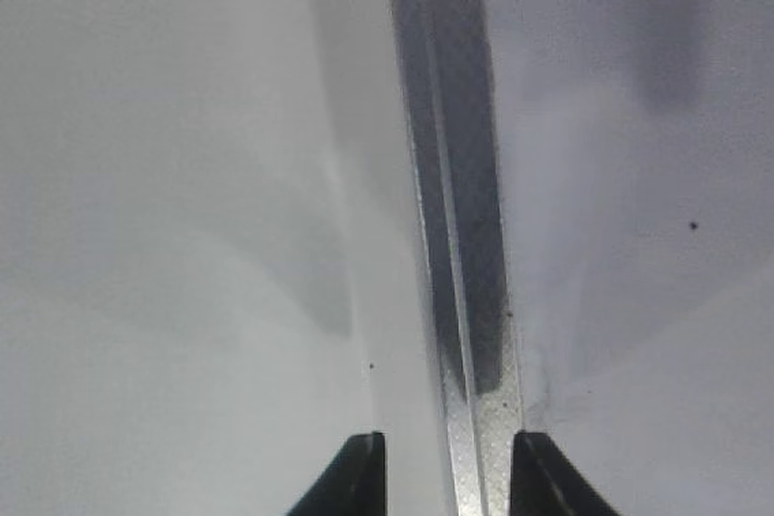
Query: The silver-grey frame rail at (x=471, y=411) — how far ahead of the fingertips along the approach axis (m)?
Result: Around 0.040 m to go.
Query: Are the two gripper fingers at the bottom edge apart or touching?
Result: Apart
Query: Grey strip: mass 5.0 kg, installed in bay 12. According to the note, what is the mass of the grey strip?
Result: The grey strip has a mass of 5.0 kg.
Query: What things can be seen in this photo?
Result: Grey metallic strip, pale surfaces, dark specks, two black gripper fingertips
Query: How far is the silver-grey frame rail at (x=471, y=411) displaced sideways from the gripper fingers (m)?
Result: 0.005 m right to line up with the silver-grey frame rail at (x=471, y=411).
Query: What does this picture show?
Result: A close view of a grey metallic strip running between pale, shadowed surfaces, with two black gripper fingertips at the bottom.
